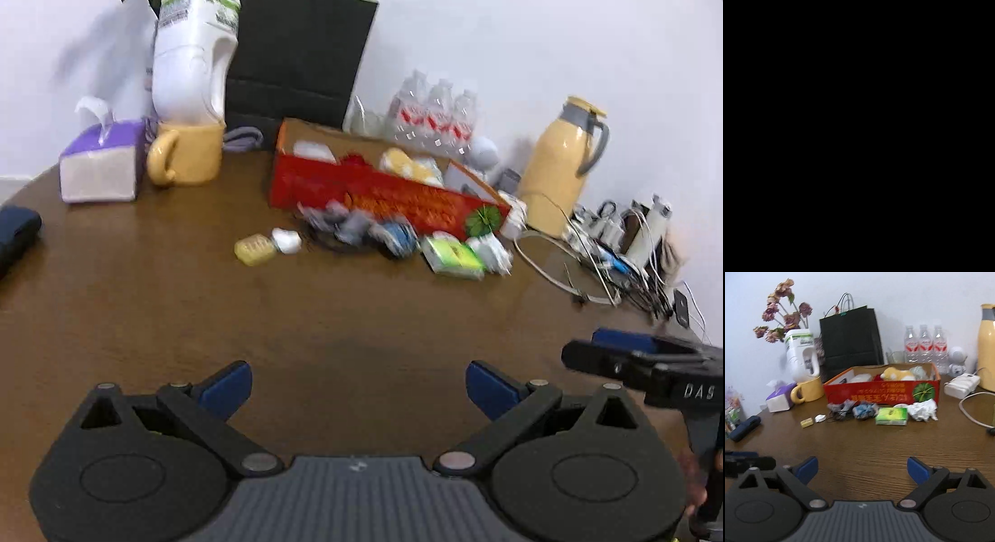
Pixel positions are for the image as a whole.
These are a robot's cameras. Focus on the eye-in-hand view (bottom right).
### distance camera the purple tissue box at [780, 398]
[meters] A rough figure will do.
Roughly 0.51m from the viewpoint.

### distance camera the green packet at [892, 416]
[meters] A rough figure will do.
Roughly 0.32m from the viewpoint.

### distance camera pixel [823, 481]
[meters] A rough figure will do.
Roughly 0.22m from the viewpoint.

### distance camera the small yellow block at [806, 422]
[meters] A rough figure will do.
Roughly 0.39m from the viewpoint.

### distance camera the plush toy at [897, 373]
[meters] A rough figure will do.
Roughly 0.47m from the viewpoint.

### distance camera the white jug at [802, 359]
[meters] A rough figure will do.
Roughly 0.51m from the viewpoint.

